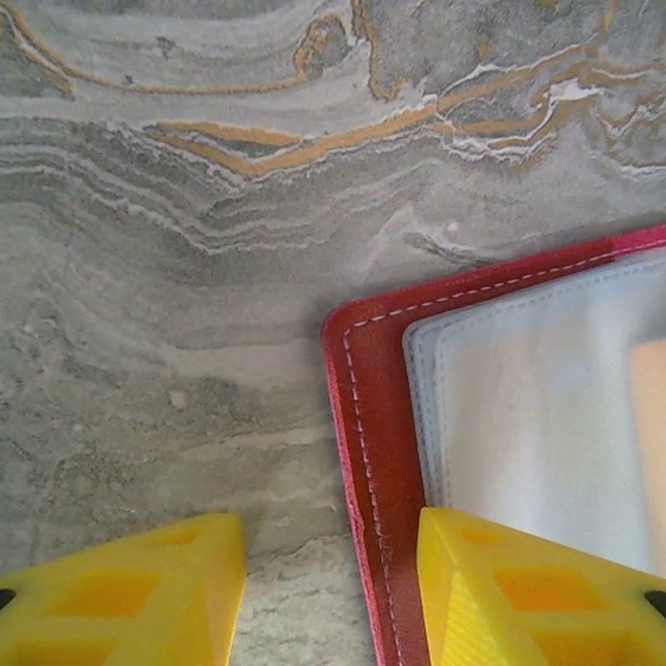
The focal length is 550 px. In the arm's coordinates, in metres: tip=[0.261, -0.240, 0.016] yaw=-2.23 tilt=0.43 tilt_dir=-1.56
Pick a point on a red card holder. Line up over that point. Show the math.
Red card holder: at (371, 398)
Spot straight below the gripper: (319, 525)
Error right in the image ≈ 0.007 m
Error up in the image ≈ 0.025 m
Image right, in the arm's axes = (cos(yaw), sin(yaw)) = (cos(-2.23), sin(-2.23)) = (-0.612, -0.790)
Image up, in the arm's axes = (-sin(yaw), cos(yaw)) = (0.790, -0.612)
Move = error right × image right + error up × image up = 0.007 × (-0.612, -0.790) + 0.025 × (0.790, -0.612) = (0.015, -0.021) m
New position = tip + move = (0.261, -0.240) + (0.015, -0.021) = (0.276, -0.261) m
Length of the move = √(0.015² + (-0.021)²) = 0.026 m
Lined up before moving (within 0.02 m)? 0.026 ≥ 0.02, so no
